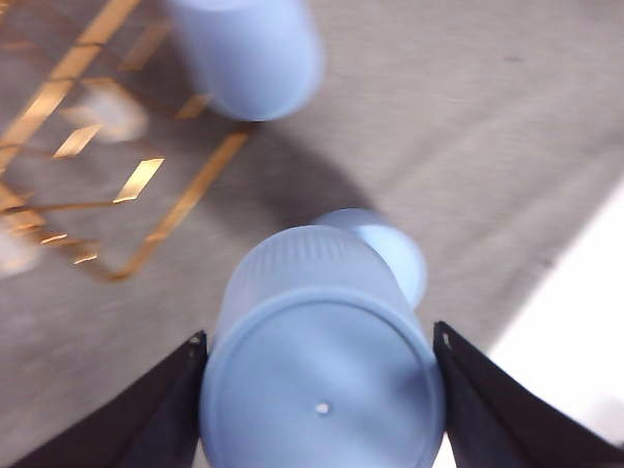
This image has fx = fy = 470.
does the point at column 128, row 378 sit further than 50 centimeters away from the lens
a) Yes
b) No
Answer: b) No
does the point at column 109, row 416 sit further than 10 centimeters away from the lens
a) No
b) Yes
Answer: a) No
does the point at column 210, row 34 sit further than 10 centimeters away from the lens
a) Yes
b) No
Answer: a) Yes
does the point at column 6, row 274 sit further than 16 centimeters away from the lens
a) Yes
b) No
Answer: a) Yes
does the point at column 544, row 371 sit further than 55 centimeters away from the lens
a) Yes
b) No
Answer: b) No
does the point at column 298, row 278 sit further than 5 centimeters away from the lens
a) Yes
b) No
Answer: a) Yes
